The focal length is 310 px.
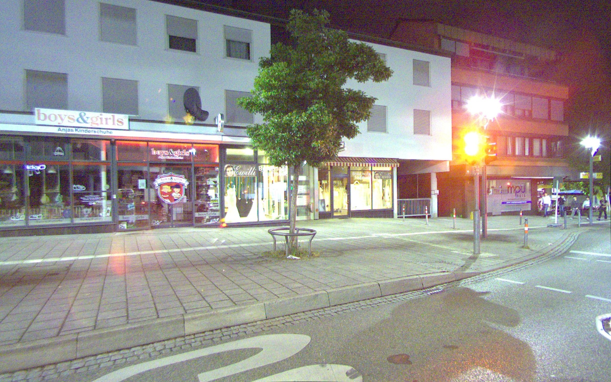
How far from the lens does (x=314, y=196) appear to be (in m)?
16.8

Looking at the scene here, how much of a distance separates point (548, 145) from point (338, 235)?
2514 cm

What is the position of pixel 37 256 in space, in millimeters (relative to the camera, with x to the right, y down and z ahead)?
(-5745, 1285, 6646)

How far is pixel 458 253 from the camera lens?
8.14 m

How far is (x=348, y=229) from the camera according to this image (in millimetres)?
12128

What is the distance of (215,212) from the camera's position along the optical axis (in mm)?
11788

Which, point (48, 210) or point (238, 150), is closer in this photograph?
point (48, 210)

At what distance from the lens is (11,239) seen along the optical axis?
8.39 m

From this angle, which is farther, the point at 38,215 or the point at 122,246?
the point at 38,215

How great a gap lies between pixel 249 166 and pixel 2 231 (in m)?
7.68

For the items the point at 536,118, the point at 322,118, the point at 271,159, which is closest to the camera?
the point at 322,118

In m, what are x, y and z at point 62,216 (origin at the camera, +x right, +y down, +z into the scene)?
(-7.66, 0.70, 9.79)

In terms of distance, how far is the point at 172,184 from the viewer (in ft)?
37.0

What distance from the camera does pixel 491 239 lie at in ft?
35.6

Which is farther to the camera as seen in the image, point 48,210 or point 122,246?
point 48,210

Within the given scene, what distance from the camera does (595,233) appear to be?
13.2m

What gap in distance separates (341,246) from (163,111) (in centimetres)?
1022

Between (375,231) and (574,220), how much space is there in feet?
55.0

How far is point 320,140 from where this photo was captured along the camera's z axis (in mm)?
6478

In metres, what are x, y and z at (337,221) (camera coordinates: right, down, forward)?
(1.43, 1.27, 15.06)

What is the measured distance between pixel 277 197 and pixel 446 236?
7.27 meters

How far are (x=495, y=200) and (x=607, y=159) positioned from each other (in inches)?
453

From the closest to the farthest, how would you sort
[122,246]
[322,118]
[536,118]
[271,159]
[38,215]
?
[322,118], [271,159], [122,246], [38,215], [536,118]
